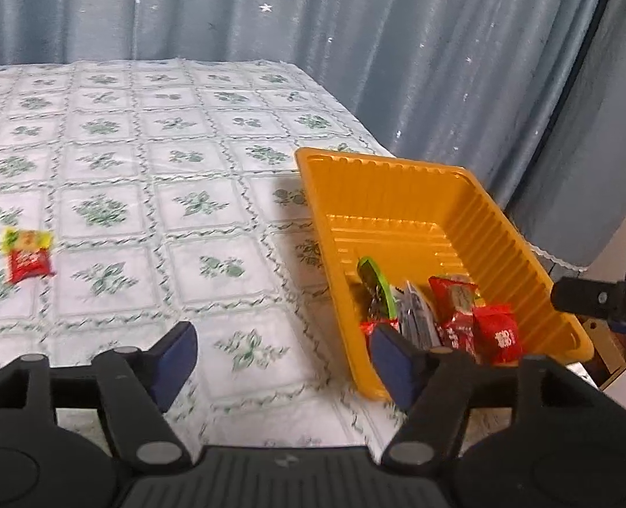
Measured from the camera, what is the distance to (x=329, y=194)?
443 mm

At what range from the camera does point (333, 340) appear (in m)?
0.336

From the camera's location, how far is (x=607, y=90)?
36.33 inches

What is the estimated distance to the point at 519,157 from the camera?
1279 millimetres

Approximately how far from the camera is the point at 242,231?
405mm

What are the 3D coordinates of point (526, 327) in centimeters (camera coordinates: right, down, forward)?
(19.5, 6.9, 35.6)

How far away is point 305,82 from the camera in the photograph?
74.9 centimetres

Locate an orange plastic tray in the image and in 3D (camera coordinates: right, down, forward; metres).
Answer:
(417, 201), at (0.118, -0.058, 0.474)

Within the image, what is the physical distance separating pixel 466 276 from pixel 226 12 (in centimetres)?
67.9

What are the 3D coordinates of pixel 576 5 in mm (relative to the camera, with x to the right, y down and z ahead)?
(807, -719, 949)

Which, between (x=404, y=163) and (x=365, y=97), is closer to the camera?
(x=404, y=163)

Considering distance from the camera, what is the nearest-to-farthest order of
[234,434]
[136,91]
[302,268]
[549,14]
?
[234,434], [302,268], [136,91], [549,14]

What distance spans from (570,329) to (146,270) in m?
0.360

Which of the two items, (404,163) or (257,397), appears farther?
(404,163)

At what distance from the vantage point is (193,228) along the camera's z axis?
39.2 centimetres

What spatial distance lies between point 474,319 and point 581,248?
1159 millimetres

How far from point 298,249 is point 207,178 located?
134 millimetres

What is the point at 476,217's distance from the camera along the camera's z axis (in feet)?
1.452
